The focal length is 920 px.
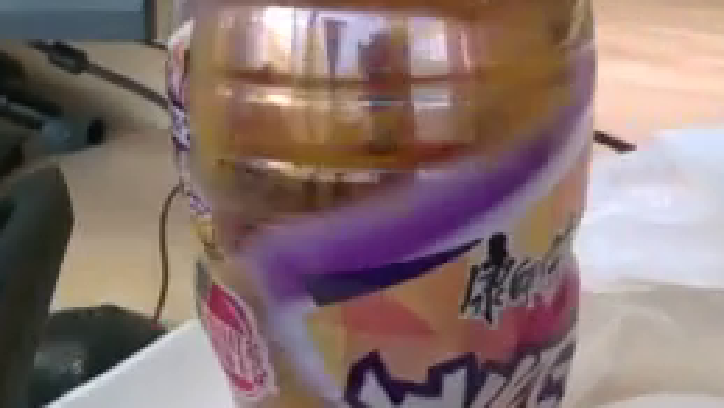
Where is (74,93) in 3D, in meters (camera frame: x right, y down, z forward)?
(-0.203, -0.078, 0.647)

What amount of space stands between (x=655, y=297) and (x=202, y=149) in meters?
0.19

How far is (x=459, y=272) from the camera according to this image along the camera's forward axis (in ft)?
0.38

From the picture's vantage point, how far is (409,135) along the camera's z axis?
111mm

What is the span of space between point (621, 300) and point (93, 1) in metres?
0.31

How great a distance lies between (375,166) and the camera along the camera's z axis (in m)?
0.11

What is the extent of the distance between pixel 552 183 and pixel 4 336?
7.0cm

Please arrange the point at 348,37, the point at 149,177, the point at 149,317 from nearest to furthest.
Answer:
the point at 348,37, the point at 149,317, the point at 149,177

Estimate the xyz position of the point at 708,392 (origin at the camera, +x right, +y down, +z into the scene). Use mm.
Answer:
(108, 58, 280)

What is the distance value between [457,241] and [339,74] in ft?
0.08

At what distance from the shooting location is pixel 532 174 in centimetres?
11.7

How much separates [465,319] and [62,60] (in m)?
0.42

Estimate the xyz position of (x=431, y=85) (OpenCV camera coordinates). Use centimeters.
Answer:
(0.9, -1.4, 11.1)

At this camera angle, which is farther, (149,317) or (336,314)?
(149,317)

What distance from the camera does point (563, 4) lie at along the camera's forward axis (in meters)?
0.12

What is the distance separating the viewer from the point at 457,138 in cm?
11.2

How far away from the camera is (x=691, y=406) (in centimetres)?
28.0

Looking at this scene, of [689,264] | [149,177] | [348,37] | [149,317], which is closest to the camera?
[348,37]

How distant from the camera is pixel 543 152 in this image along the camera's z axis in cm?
11.8

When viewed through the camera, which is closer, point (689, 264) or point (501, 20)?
point (501, 20)

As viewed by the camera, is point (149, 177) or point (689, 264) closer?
point (689, 264)

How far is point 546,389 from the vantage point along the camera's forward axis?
0.451 ft

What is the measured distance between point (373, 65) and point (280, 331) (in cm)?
3.9
